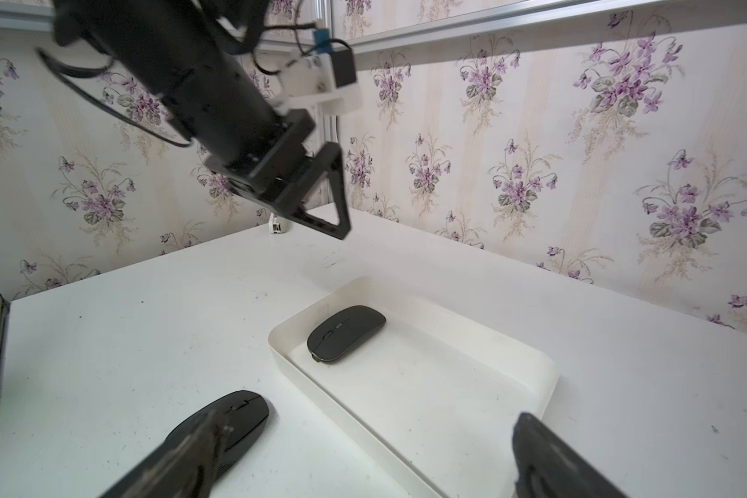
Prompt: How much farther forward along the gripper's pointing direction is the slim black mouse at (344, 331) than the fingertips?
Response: About 24.0 cm.

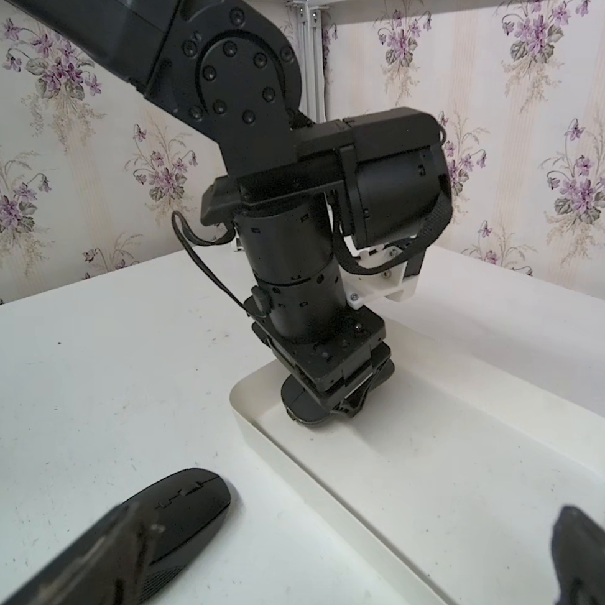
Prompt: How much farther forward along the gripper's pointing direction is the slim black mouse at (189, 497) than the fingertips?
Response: About 13.5 cm.

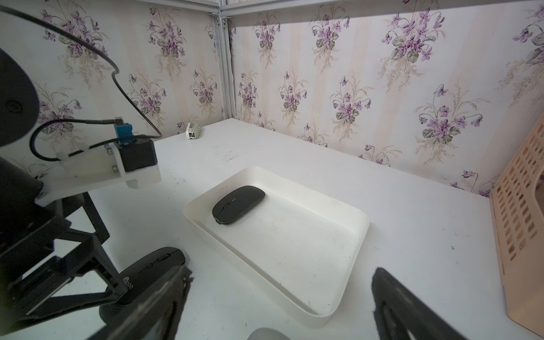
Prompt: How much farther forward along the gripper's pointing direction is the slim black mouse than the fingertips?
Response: About 26.0 cm.

